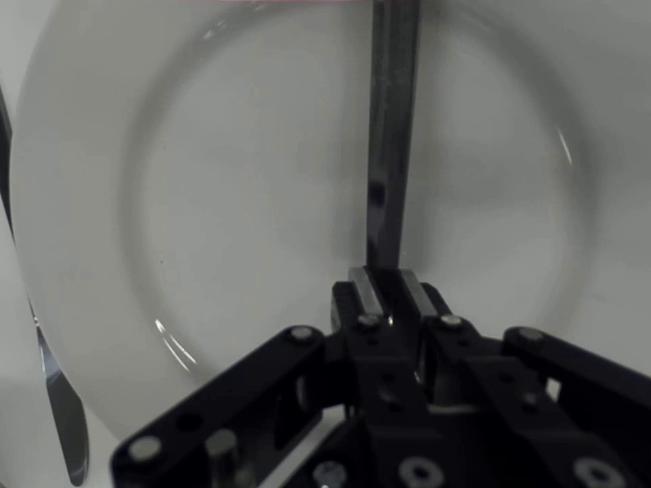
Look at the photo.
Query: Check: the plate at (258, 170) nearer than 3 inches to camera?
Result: no
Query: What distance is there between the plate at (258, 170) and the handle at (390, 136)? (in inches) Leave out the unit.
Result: 2.1
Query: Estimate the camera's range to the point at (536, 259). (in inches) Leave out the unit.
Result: 6.9
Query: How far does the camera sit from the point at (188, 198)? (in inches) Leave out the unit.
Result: 7.4
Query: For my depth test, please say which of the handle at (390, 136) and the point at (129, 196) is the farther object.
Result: point at (129, 196)
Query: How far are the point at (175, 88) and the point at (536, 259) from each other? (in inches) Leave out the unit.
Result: 5.9
